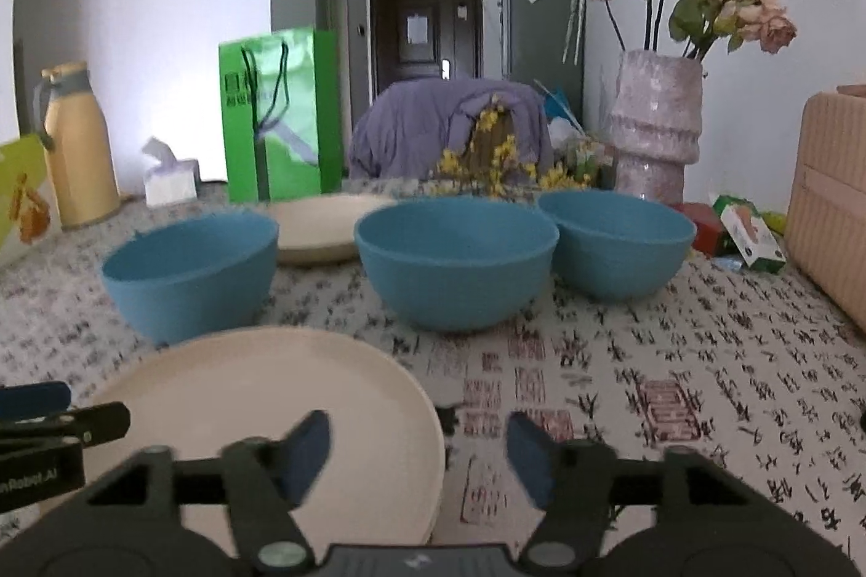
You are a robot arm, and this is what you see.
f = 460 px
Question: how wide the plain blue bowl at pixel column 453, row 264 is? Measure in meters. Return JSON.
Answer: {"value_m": 0.127}

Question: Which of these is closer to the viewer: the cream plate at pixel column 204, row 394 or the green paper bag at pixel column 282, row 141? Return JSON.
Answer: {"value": "cream plate"}

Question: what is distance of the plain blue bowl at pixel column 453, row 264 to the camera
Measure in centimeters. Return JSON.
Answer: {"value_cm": 27.2}

